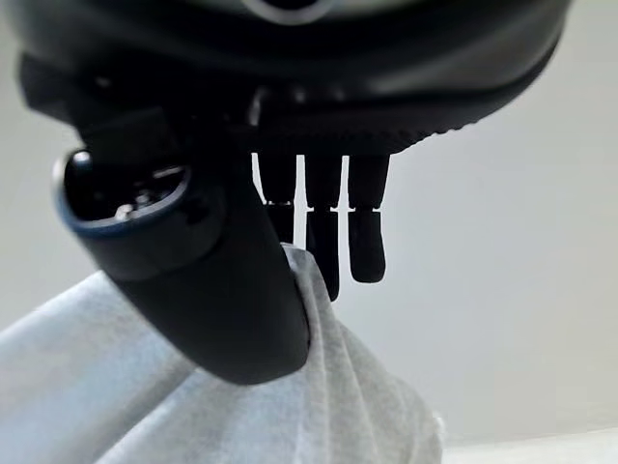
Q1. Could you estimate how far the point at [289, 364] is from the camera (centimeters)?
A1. I'd estimate 8.7 cm.

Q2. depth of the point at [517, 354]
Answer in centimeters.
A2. It's about 47.4 cm away.

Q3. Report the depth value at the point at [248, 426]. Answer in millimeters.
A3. Estimated at 95 mm.

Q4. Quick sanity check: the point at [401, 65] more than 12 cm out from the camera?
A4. no

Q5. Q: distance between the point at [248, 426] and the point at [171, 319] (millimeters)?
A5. ~52 mm

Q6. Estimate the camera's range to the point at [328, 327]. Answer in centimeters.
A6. The point at [328, 327] sits about 9.6 cm away.

